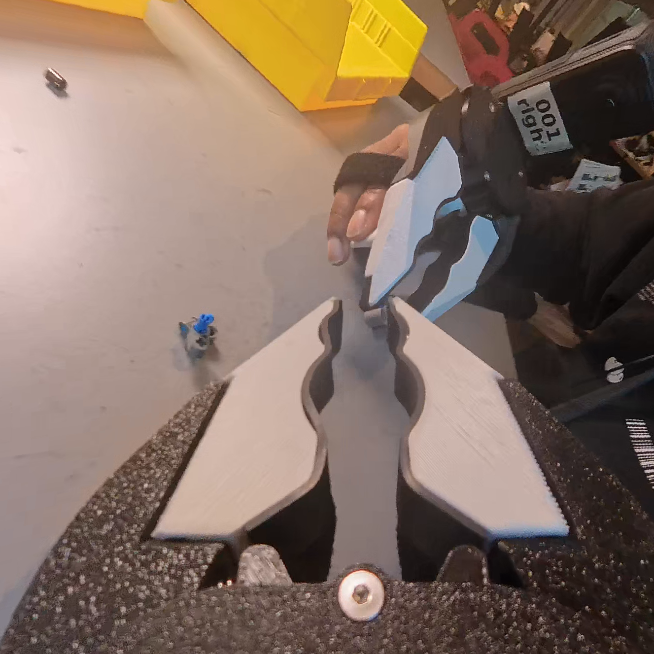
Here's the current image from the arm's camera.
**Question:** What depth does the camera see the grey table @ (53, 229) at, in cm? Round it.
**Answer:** 20

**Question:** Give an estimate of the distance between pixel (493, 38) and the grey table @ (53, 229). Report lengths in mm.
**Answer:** 1458

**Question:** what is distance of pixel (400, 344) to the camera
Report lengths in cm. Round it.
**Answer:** 11

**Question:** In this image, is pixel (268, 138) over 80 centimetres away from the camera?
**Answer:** Nope.

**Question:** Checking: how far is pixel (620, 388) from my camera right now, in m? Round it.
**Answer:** 0.21

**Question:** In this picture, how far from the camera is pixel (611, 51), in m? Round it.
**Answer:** 0.17

